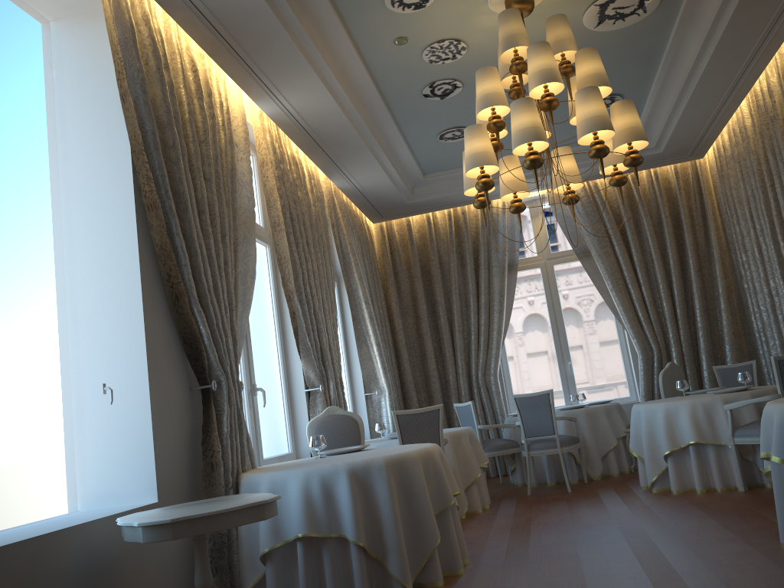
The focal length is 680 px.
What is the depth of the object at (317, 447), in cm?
502.1
